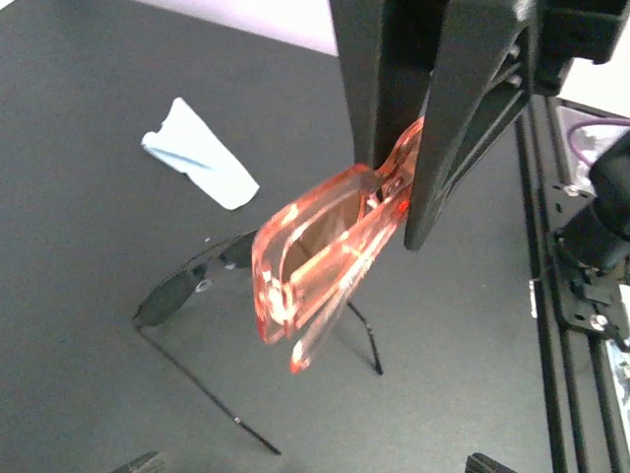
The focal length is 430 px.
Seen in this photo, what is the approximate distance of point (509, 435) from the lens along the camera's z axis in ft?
1.122

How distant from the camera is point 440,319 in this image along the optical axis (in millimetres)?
395

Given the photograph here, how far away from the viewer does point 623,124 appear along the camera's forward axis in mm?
626

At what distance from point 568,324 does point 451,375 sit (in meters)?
0.137

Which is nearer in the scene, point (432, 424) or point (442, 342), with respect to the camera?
point (432, 424)

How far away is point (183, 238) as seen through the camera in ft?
1.310

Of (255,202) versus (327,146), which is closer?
(255,202)

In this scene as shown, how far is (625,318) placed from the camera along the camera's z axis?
415 mm

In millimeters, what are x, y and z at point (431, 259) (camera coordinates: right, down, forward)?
(118, 23, 433)

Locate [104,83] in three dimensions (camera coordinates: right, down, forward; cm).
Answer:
(-24.9, -18.1, 50.7)

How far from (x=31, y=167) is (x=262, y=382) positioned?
310 millimetres

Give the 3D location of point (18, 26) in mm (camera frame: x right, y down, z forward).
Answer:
(-379, -268, 544)

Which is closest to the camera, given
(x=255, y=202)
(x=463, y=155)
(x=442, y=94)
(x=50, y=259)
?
(x=442, y=94)

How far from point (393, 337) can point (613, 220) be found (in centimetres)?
23.1

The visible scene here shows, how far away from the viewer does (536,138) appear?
1.938ft

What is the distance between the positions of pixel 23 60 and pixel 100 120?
0.144 m

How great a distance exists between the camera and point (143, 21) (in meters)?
0.596

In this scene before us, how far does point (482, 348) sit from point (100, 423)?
1.036ft

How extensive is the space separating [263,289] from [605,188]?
390mm

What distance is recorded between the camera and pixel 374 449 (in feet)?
1.046

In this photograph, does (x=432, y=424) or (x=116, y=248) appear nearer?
(x=432, y=424)

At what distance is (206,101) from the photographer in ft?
1.695

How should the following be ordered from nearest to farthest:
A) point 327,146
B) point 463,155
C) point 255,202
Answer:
point 463,155 < point 255,202 < point 327,146
